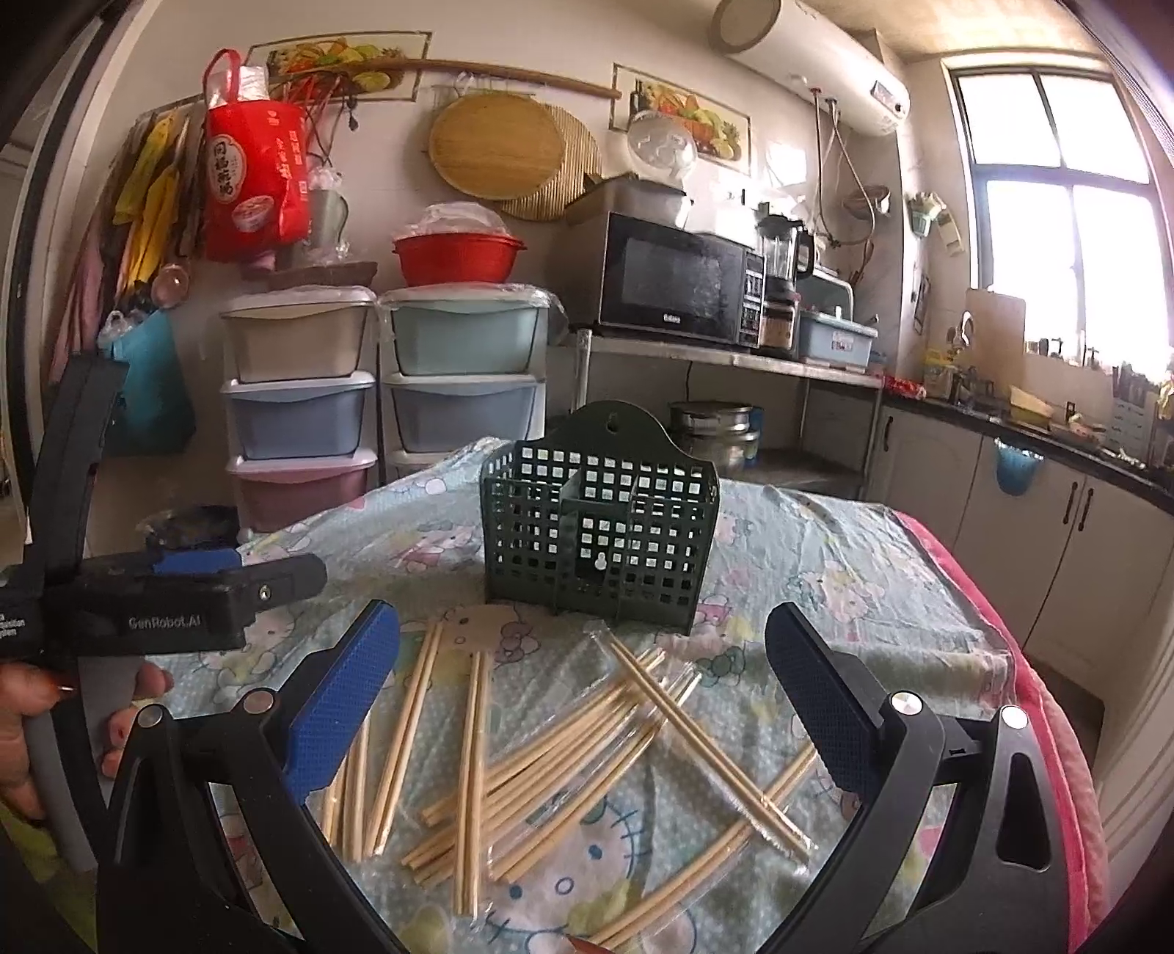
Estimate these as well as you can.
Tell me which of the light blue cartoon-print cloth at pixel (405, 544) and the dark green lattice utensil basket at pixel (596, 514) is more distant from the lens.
The farther one is the light blue cartoon-print cloth.
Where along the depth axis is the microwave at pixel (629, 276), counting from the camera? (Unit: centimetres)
I'd estimate 89.3 cm.
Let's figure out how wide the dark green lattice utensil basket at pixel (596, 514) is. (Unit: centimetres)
About 17.4 cm across.
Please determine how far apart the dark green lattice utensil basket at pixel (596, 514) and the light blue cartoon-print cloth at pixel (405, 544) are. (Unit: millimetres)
About 225 mm.
